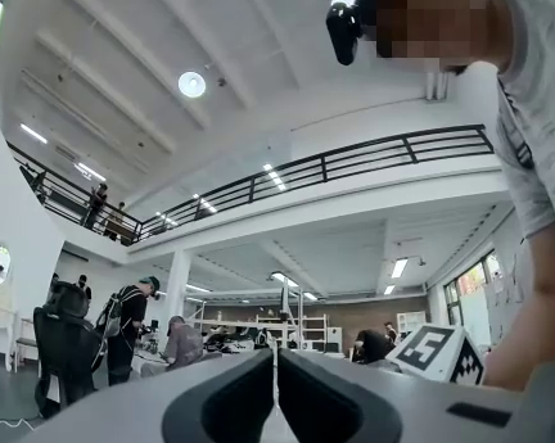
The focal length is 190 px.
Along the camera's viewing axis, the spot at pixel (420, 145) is 2.42 meters out.
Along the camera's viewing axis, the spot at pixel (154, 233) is 4.57 meters out.
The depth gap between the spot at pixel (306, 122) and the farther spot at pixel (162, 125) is 1.14 meters.
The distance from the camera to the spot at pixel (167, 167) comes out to 5.55 meters.
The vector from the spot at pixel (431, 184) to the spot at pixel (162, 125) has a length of 6.21 meters.
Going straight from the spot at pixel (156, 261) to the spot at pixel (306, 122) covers 4.42 meters.
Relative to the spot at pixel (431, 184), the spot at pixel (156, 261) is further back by 2.09 meters.
